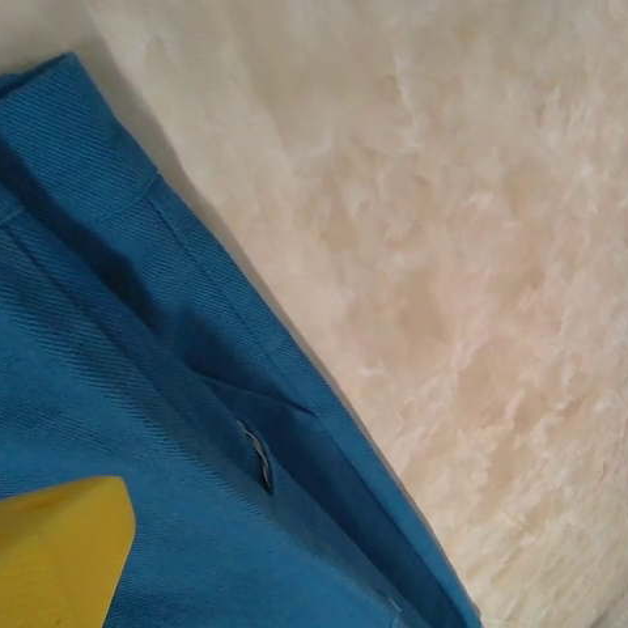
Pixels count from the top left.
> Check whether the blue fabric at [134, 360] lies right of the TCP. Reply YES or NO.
NO.
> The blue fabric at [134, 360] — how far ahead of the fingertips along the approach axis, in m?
That'd be 0.071 m.
